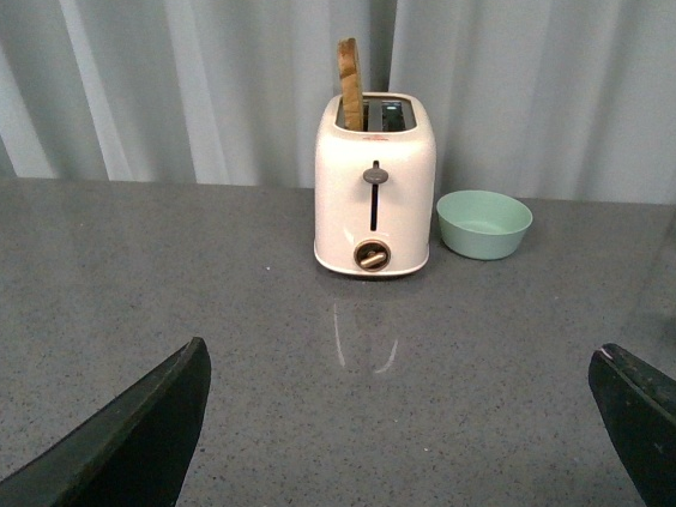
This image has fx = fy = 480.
Query: Camera-to-cream toaster @ (375, 171) range in metres? Digits only.
Result: 0.453
Query: is it lined up with the cream toaster @ (375, 171) within 0.04 metres or not
Result: No.
